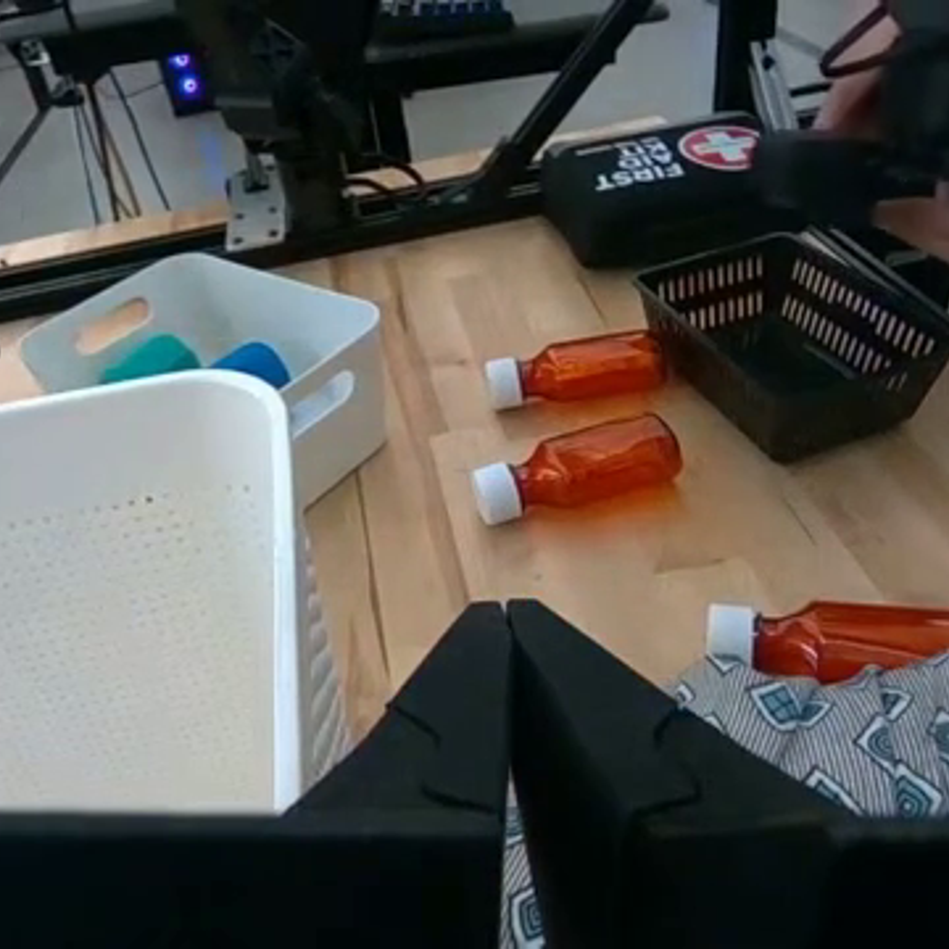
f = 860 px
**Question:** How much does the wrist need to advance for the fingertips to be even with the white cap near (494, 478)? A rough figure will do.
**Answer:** 31 cm

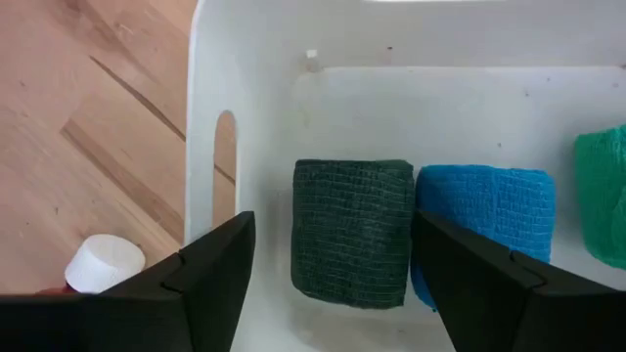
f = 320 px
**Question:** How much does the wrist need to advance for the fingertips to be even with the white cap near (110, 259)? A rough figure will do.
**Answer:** 3 cm

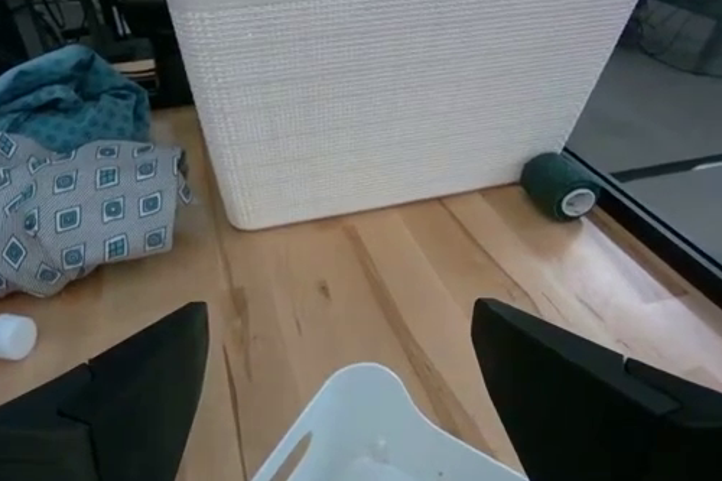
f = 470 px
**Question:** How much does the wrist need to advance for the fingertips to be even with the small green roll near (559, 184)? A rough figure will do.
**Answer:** 31 cm

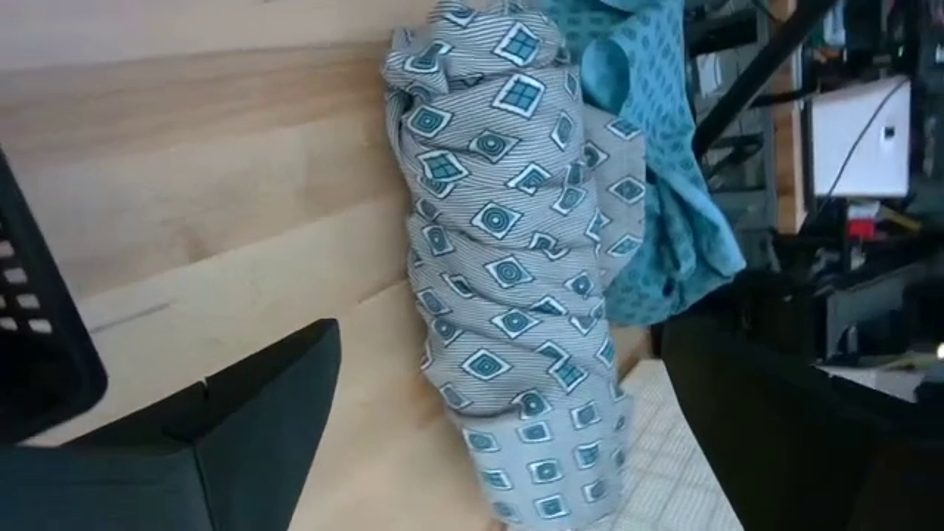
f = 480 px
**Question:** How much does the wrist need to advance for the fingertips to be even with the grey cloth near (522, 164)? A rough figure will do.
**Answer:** 12 cm

